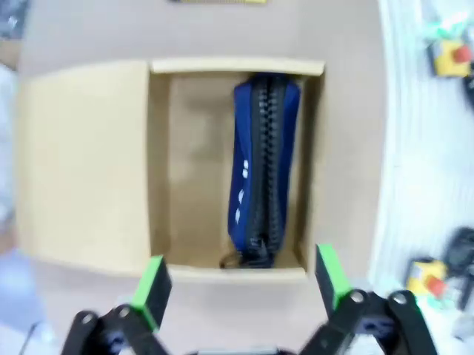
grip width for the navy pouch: 6.0cm
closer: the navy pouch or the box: The navy pouch
